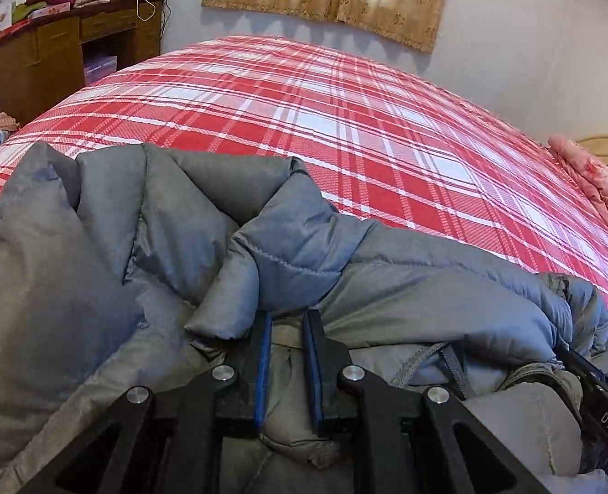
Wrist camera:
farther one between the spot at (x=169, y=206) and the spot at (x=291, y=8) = the spot at (x=291, y=8)
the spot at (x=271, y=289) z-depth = 9.8 centimetres
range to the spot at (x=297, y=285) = 9.8 centimetres
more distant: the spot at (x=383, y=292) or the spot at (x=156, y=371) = the spot at (x=383, y=292)
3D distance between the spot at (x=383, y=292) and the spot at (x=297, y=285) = 3.3 centimetres
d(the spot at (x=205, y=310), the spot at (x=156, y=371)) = 2.5 centimetres
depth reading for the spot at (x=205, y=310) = 8.2 centimetres
